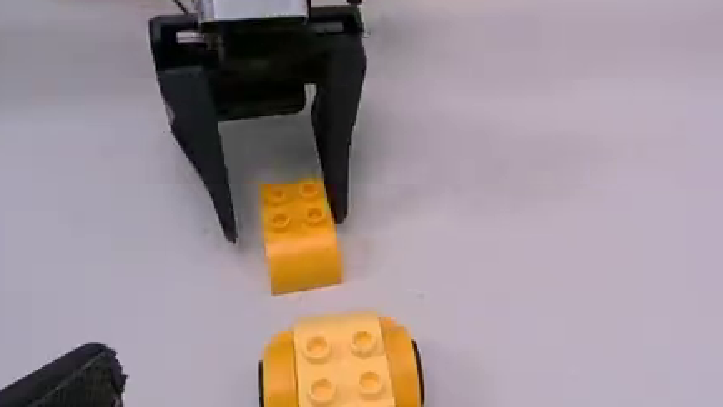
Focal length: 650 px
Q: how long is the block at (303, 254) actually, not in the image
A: I'd say 2.0 inches.
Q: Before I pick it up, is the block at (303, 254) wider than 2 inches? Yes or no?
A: No.
